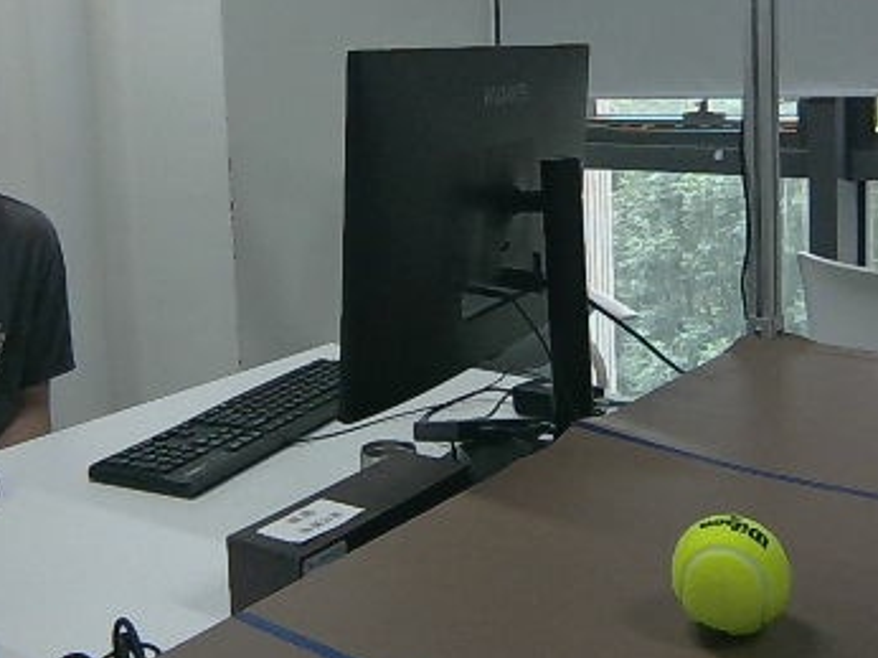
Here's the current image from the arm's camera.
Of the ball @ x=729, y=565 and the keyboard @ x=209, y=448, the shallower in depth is the ball.
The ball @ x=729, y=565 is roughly 7 cm across.
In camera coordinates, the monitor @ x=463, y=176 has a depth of 112 cm.
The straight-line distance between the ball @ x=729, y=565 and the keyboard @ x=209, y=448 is 73 cm.
